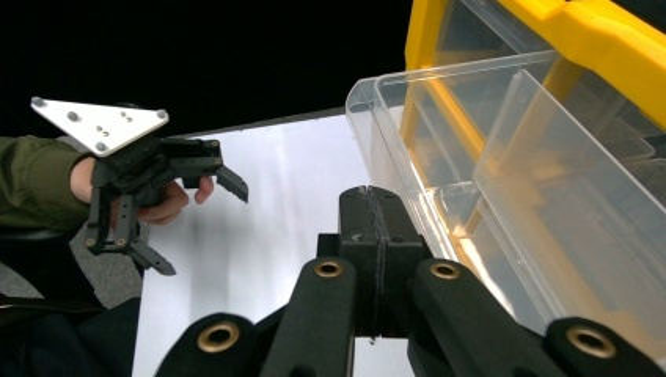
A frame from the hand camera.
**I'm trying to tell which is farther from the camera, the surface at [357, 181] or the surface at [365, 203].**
the surface at [357, 181]

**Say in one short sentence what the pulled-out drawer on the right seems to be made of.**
It seems to be made of clear plastic.

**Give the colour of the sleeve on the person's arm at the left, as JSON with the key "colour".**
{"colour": "olive green"}

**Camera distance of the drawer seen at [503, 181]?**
0.176 m

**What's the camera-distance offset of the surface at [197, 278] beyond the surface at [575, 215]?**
0.265 m

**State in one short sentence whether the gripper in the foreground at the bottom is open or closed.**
The foreground gripper is closed.

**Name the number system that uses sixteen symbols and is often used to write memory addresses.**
Hexadecimal

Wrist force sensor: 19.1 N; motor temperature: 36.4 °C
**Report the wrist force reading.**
19.1 N

